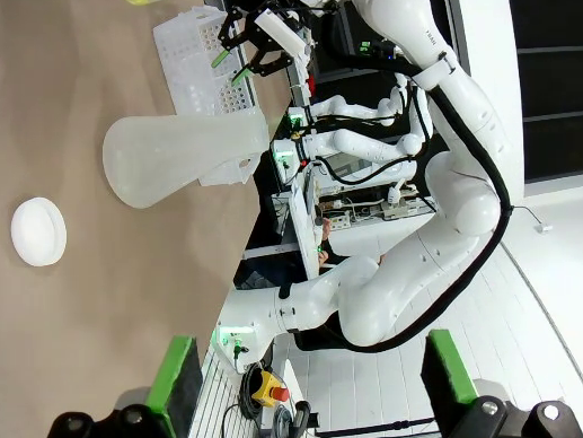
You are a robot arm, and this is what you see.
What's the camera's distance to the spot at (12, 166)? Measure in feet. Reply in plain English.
About 0.9 ft from the camera.
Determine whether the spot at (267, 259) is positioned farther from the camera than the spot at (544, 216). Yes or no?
No
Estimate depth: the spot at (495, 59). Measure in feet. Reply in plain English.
Looks like 12.7 ft.
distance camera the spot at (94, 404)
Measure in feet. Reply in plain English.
The spot at (94, 404) sits about 1.0 ft away.
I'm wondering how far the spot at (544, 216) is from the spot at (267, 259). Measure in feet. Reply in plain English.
Looks like 12.0 ft.
